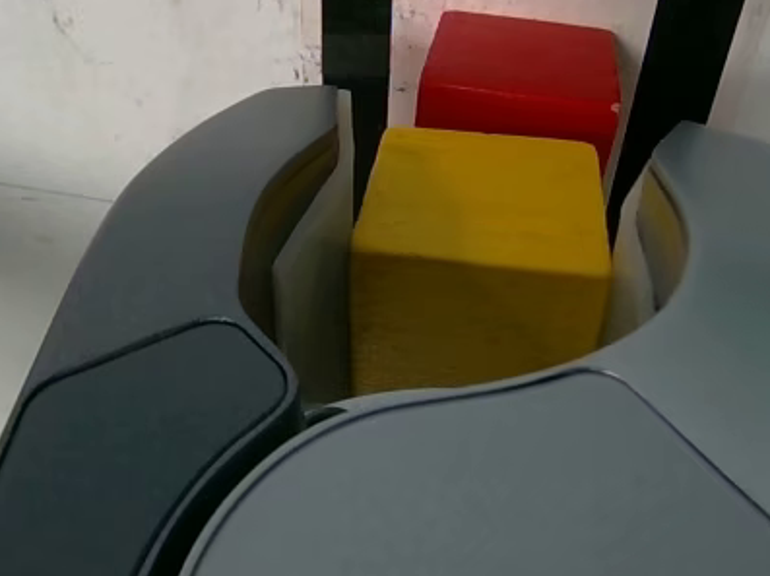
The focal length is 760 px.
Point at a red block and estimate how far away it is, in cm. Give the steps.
Location: (501, 74)
Endpoints: (427, 57), (619, 104)
Span in pixels = sqrt((619 - 427)^2 + (104 - 57)^2) = 198 px
Actual span ≈ 4.0 cm
Depth = focal length * actual span / span in pixels = 760 * 4.0 / 198 = 15.4 cm
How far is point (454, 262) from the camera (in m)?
0.11
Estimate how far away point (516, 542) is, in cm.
5.4
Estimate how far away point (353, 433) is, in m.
0.06
